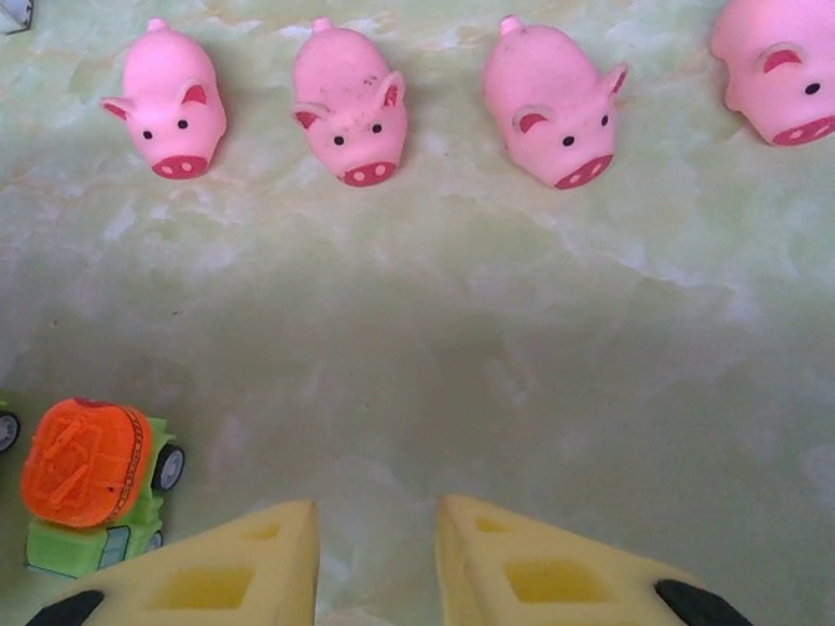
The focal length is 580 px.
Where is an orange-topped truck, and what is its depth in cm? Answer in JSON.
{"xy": [102, 462], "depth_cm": 13.5}
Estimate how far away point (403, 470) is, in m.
0.156
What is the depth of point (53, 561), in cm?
13.6
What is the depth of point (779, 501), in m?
0.138
